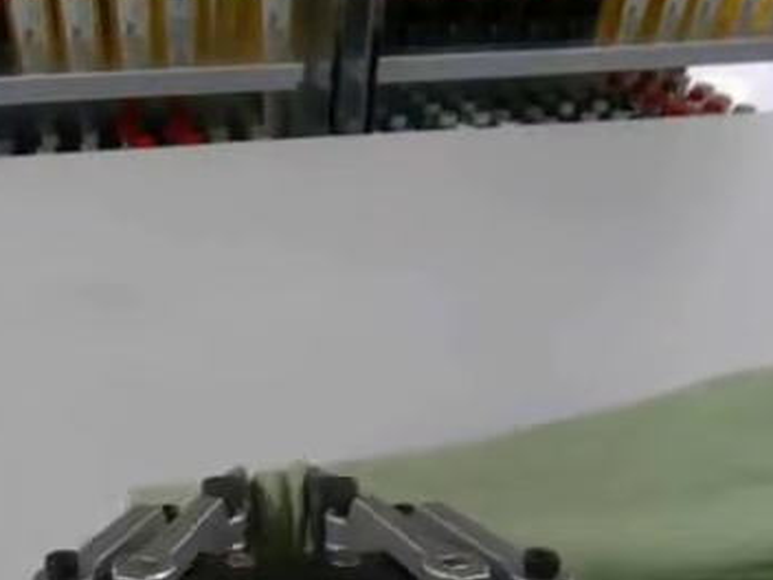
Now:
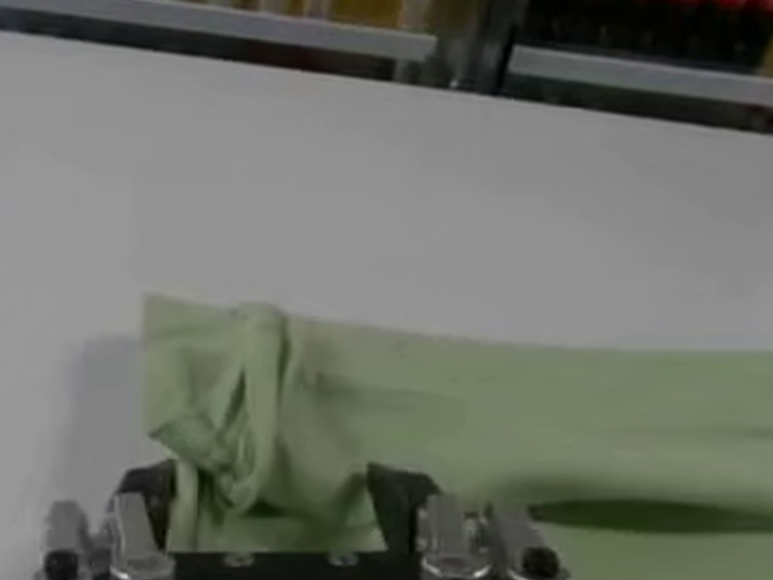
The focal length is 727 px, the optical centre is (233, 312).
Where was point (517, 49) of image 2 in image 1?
[381, 60]
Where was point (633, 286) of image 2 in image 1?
[585, 318]
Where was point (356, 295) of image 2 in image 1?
[337, 401]
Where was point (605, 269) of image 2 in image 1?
[553, 305]
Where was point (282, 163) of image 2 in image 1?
[214, 260]
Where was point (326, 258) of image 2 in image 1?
[293, 364]
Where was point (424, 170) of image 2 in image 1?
[353, 233]
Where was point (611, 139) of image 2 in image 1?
[508, 155]
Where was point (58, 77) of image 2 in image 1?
out of view
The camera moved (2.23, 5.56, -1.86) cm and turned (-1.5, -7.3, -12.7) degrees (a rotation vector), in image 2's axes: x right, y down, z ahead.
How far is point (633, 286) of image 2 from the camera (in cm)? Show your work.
Same point in image 1: (585, 318)
Lens distortion: small
Without the rotation = (585, 318) rotated by (1.5, 7.3, 12.7) degrees = (697, 392)
Disparity in y = 392 − 286 = 106 px
Pixels from centre = 392 − 312 = 80 px
Depth = (focal length × move down − pixels from centre × move ahead) ÷ disparity = (727 × 5.56 − 80 × (-1.86)) ÷ 106 = (4042.12 − (-148.8)) ÷ 106 = 4190.92 ÷ 106 = 39.5 cm
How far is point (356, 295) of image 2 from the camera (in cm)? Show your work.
Same point in image 1: (337, 401)
Lens distortion: small
Without the rotation = (337, 401) rotated by (1.5, 7.3, 12.7) degrees = (412, 415)
Disparity in y = 415 − 295 = 120 px
Pixels from centre = 415 − 312 = 103 px
Depth = (focal length × move down − pixels from centre × move ahead) ÷ disparity = (727 × 5.56 − 103 × (-1.86)) ÷ 120 = (4042.12 − (-191.58)) ÷ 120 = 4233.7 ÷ 120 = 35.3 cm
